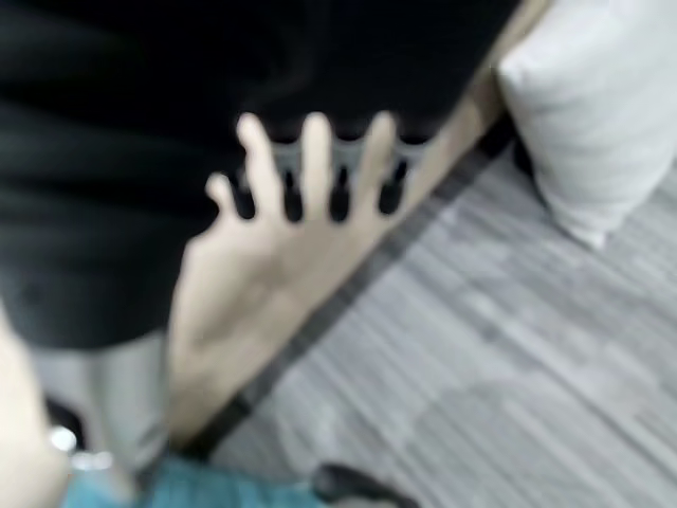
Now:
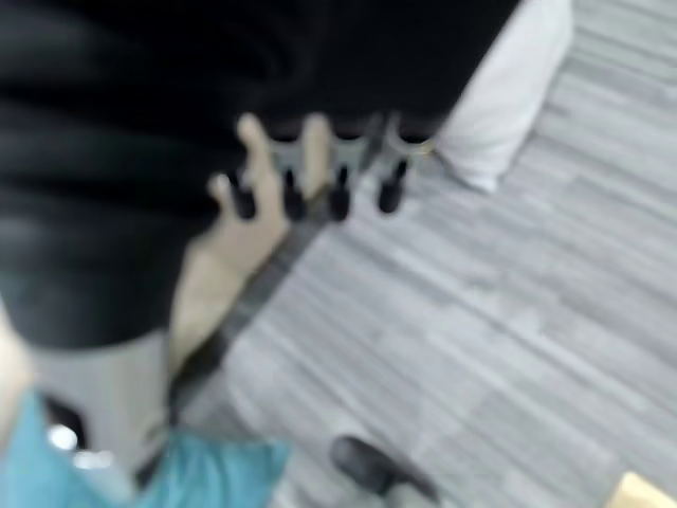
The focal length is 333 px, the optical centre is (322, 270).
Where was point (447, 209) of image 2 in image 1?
[541, 259]
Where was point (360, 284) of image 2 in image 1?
[431, 329]
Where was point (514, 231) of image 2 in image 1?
[618, 297]
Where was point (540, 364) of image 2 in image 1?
[631, 456]
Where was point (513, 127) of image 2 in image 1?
[641, 185]
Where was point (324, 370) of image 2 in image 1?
[383, 420]
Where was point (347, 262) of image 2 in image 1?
[419, 303]
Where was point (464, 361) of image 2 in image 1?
[545, 439]
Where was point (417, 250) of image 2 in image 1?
[500, 301]
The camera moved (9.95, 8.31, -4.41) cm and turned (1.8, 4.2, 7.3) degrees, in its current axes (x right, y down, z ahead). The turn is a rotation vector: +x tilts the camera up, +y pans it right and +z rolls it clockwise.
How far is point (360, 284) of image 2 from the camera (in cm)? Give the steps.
Match in image 1: (431, 329)
Lens distortion: small
With the camera's turn undone = (431, 329) rotated by (-1.8, -4.2, -7.3) degrees = (412, 326)
Disparity in x = 412 - 360 = 52 px
Pixels from centre = 412 - 322 = 90 px
Depth = (focal length * move right - pixels from centre * move ahead) / disparity = (333 * 9.95 - 90 * (-4.41)) / 52 = (3313.35 - (-396.9)) / 52 = 3710.25 / 52 = 71.4 cm
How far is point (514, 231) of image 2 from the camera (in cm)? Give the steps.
Match in image 1: (618, 297)
Lens distortion: small
With the camera's turn undone = (618, 297) rotated by (-1.8, -4.2, -7.3) degrees = (579, 271)
Disparity in x = 579 - 514 = 65 px
Pixels from centre = 579 - 322 = 257 px
Depth = (focal length * move right - pixels from centre * move ahead) / disparity = (333 * 9.95 - 257 * (-4.41)) / 65 = (3313.35 - (-1133.37)) / 65 = 4446.72 / 65 = 68.4 cm
